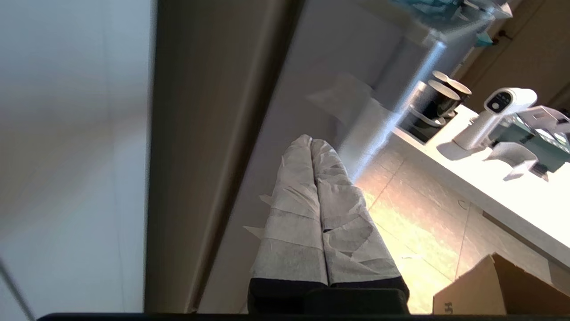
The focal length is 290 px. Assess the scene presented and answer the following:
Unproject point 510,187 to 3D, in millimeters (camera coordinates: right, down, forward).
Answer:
(544, 55, 684)

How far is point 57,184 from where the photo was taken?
0.437 ft

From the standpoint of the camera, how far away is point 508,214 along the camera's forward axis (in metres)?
0.610

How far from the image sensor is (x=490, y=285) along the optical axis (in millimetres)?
1149

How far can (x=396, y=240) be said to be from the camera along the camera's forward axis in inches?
64.35

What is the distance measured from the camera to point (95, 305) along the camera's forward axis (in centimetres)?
21.6

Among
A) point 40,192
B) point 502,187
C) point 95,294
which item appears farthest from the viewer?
point 502,187

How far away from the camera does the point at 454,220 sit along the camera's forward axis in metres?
1.899

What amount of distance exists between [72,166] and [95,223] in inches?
1.93

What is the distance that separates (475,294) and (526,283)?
185mm

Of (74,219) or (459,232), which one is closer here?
(74,219)

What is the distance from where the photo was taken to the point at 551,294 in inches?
40.41

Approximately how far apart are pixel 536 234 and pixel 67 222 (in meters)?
0.791

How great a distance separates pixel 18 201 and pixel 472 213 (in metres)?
2.395

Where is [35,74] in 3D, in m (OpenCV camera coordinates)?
(-0.087, -0.032, 0.102)

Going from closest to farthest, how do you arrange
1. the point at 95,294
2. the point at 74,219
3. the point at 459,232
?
the point at 74,219 < the point at 95,294 < the point at 459,232

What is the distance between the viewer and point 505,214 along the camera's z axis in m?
0.612

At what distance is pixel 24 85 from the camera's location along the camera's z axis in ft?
0.331

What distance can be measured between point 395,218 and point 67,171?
183.8 cm

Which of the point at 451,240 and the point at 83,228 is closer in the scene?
the point at 83,228

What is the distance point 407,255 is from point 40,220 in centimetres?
170.8

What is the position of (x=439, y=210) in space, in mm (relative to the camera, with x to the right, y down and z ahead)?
(1049, 306, 1936)

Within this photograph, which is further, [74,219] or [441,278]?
[441,278]
